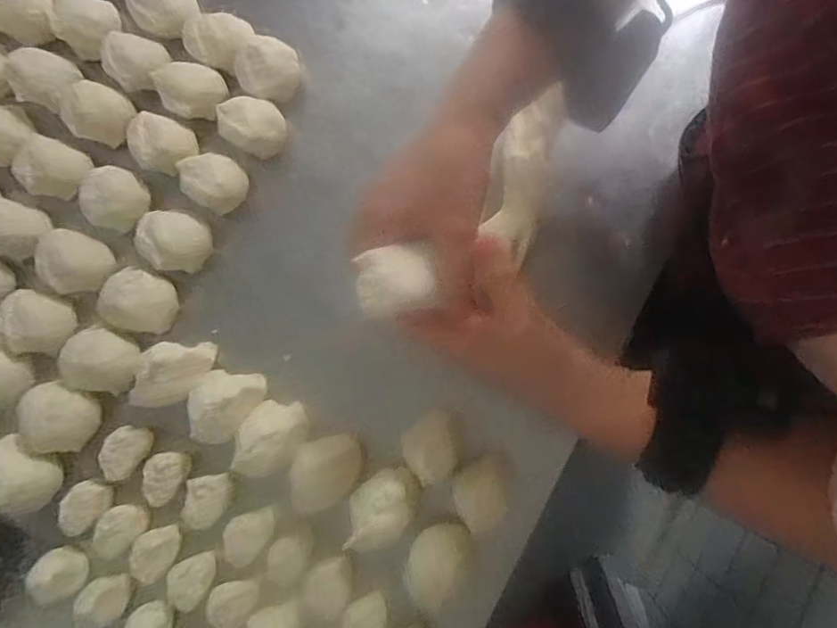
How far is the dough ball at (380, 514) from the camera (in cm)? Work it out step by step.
Edges: (380, 470), (380, 549)
Actual span ≈ 5.8 cm
Span in the image = 549 - 470 = 79 px
Focal length ≈ 540 px
Depth = focal length * actual span / span in the image = 540 * 5.8 / 79 = 39.6 cm
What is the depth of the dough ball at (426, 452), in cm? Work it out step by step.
Edges: (430, 410), (430, 485)
Actual span ≈ 5.5 cm
Span in the image = 485 - 410 = 75 px
Depth = focal length * actual span / span in the image = 540 * 5.5 / 75 = 39.6 cm
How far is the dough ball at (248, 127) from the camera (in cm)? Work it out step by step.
Edges: (217, 127), (288, 127)
Actual span ≈ 6.2 cm
Span in the image = 288 - 217 = 71 px
Depth = focal length * actual span / span in the image = 540 * 6.2 / 71 = 47.2 cm
